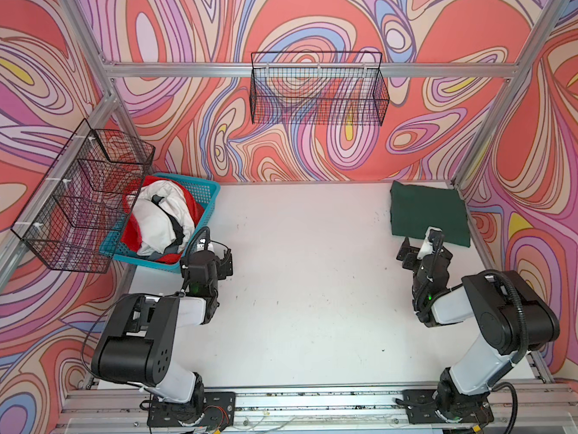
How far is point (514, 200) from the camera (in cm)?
96.9
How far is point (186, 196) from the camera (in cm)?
103.0
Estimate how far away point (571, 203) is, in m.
0.762
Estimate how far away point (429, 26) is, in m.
0.874
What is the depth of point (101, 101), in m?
0.934
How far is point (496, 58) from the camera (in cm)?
93.1
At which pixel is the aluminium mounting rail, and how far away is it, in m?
(322, 424), 0.733 m
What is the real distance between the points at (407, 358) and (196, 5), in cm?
108.2
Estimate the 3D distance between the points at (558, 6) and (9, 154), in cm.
131.1
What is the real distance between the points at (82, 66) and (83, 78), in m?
0.032
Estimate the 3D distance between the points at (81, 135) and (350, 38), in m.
0.777
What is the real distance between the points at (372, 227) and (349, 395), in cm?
53.2
